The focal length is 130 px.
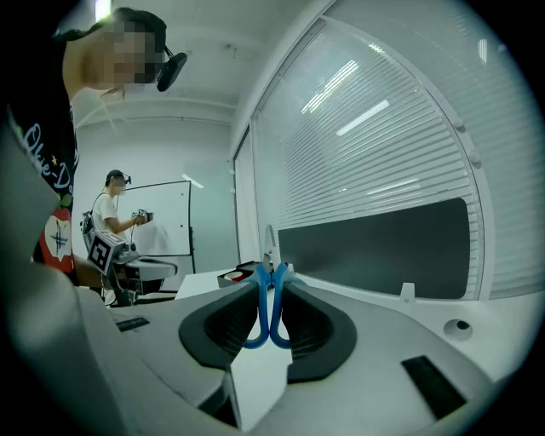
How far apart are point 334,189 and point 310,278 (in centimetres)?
41.8

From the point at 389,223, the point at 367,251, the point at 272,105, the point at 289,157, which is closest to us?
the point at 389,223

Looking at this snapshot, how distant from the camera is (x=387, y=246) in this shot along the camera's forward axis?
279 millimetres

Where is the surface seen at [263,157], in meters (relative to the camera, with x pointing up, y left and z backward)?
(0.514, 0.070, -1.047)

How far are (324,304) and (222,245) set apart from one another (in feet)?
6.685

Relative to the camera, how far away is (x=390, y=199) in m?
0.292

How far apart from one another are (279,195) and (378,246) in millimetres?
655

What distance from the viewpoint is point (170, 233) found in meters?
1.277

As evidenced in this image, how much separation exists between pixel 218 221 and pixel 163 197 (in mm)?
859

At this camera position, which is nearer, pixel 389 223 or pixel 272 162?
pixel 389 223

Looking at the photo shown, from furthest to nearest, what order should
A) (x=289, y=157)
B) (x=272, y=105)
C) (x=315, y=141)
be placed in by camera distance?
(x=272, y=105), (x=289, y=157), (x=315, y=141)

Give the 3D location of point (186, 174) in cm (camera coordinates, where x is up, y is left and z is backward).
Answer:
(69.0, 140.0, -184.4)

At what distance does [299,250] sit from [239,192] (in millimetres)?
1640

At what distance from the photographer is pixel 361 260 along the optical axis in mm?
348

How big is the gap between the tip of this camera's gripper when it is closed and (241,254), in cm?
205.0

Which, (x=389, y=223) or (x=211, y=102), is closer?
(x=389, y=223)

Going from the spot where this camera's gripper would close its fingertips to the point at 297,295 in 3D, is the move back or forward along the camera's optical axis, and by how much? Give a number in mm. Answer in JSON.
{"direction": "back", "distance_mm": 28}

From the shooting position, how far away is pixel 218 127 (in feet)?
7.302

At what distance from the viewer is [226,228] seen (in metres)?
1.967

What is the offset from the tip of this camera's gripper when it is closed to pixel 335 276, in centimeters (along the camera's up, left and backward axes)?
(-17.7, -25.5, -33.3)

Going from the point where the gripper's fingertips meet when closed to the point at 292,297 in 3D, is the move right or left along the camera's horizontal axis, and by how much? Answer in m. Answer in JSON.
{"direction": "right", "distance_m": 0.022}

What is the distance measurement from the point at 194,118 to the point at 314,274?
3.139m

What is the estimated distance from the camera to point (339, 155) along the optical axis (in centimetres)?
44.5

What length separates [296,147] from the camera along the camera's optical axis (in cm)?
67.1

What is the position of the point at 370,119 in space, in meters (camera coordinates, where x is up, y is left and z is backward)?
(0.322, -0.325, -0.301)

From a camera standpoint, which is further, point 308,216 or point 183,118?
point 183,118

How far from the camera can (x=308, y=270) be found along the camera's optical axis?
1.882ft
